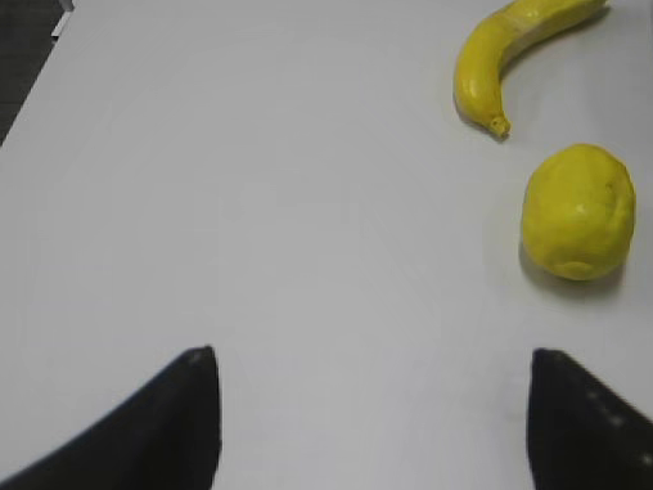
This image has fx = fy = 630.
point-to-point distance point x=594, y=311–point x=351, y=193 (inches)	6.6
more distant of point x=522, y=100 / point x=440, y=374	point x=522, y=100
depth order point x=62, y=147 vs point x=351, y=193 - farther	point x=62, y=147
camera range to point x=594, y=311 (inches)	13.5
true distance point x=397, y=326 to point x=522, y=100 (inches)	8.0
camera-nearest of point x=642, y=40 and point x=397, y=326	point x=397, y=326
